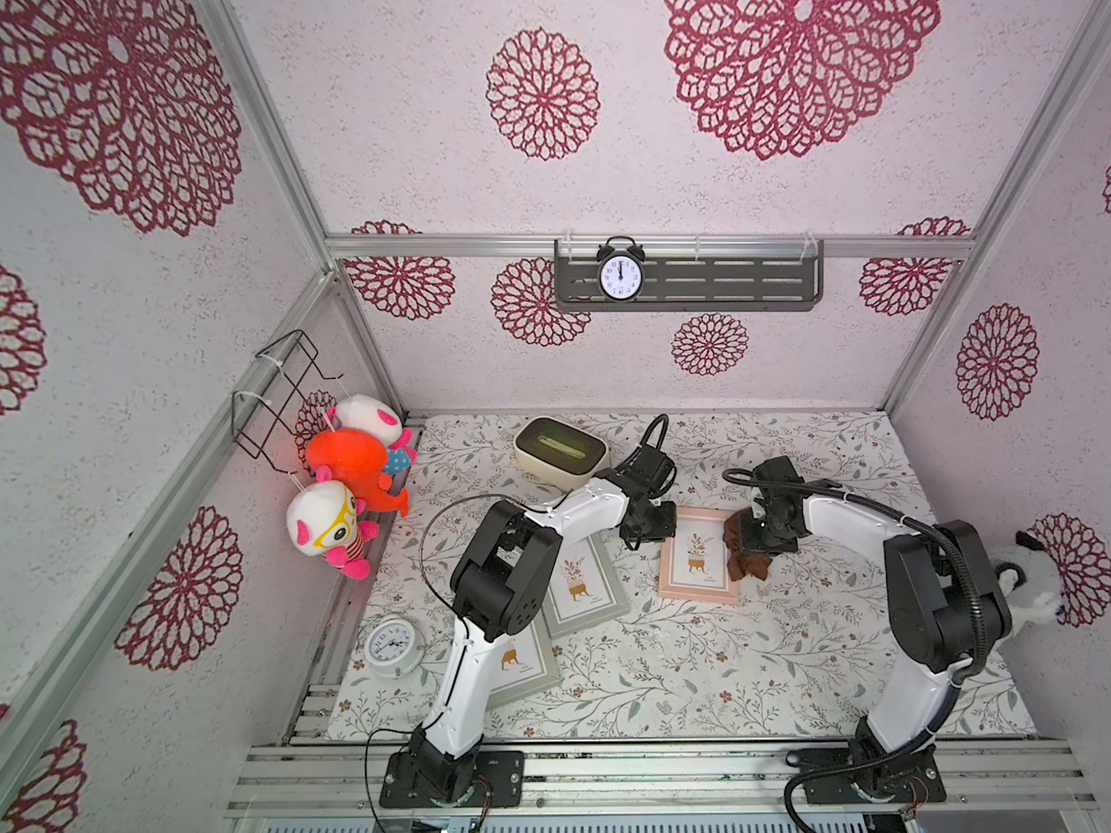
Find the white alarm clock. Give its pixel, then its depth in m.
(395, 645), 0.848 m
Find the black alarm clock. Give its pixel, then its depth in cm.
(621, 260), 90.7 cm
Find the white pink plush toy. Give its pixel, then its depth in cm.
(368, 414), 95.8 cm
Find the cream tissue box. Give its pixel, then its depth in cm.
(548, 452), 107.9 cm
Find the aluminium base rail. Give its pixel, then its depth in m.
(1020, 777), 0.771 m
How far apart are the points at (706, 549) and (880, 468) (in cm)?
45.9
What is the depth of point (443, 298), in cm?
104.8
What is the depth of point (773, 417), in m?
1.236
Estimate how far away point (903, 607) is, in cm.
52.9
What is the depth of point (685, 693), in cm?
83.8
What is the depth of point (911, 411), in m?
1.218
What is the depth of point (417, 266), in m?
0.990
